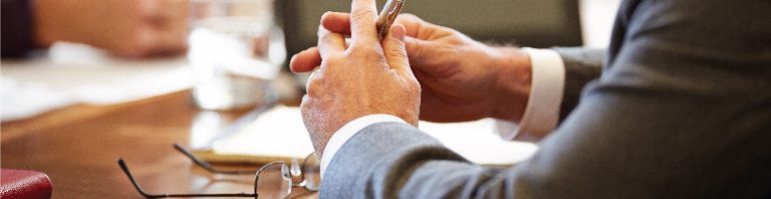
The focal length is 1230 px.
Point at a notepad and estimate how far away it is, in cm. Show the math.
Position in the image: (297, 142)
Edge pixels: (198, 151), (535, 145)
Span in the image = sqrt((535 - 198)**2 + (151 - 145)**2) = 337 px
Physical span ~ 27.6 cm
Depth = focal length * physical span / span in the image = 1230 * 27.6 / 337 = 100.7 cm
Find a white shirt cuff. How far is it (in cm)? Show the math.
Position in the image: (539, 98)
Edge pixels: (524, 140), (556, 52)
Span in the image = sqrt((556 - 524)**2 + (140 - 52)**2) = 94 px
Physical span ~ 7.8 cm
Depth = focal length * physical span / span in the image = 1230 * 7.8 / 94 = 102.1 cm
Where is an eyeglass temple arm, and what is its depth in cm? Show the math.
Position in the image: (207, 164)
Edge pixels: (174, 148), (252, 174)
Span in the image = sqrt((252 - 174)**2 + (174 - 148)**2) = 82 px
Physical span ~ 6.1 cm
Depth = focal length * physical span / span in the image = 1230 * 6.1 / 82 = 91.5 cm
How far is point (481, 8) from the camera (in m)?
1.278
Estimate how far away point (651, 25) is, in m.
0.659
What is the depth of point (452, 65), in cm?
97.6
